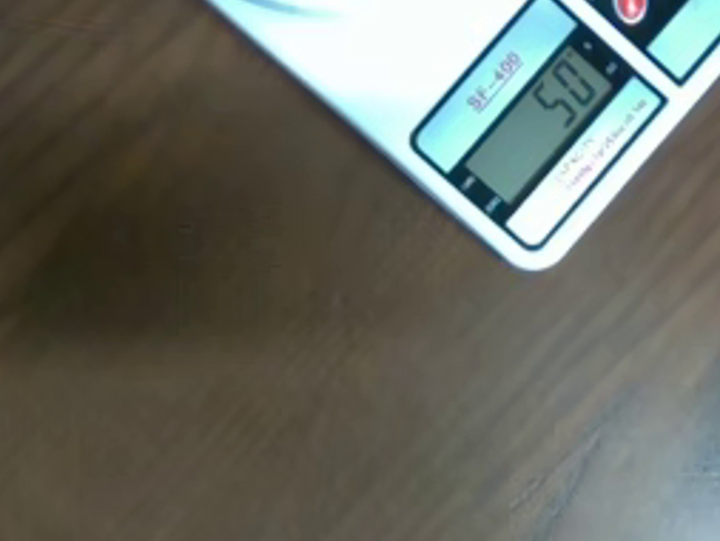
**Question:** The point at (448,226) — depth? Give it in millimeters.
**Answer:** 316 mm

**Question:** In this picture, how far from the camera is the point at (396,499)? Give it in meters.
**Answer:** 0.306 m

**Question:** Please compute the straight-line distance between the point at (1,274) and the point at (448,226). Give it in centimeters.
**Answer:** 15.3 cm

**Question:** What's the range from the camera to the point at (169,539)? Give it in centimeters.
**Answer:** 31.4 cm

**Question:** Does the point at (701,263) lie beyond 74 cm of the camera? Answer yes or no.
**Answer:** no

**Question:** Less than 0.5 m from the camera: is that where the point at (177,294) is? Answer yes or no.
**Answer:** yes

